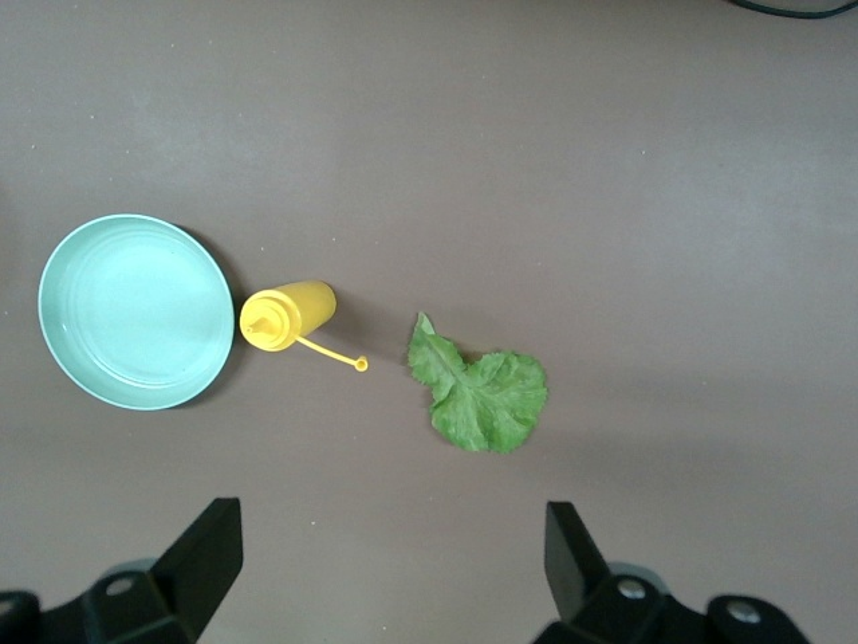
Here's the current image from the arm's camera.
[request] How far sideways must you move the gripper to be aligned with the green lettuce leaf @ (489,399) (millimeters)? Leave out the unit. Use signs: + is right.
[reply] 74
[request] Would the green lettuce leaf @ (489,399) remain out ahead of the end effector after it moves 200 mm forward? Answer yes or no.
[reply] Yes.
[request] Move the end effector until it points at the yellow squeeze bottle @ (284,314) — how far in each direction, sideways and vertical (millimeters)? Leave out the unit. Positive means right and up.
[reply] (-97, 41)
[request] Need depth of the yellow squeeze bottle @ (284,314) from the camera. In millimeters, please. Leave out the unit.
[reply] 388
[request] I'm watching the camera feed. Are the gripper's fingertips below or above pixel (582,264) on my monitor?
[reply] Below.
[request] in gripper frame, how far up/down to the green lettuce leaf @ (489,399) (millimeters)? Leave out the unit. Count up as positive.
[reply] -61
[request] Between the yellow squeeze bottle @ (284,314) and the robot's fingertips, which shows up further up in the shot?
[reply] The yellow squeeze bottle @ (284,314).
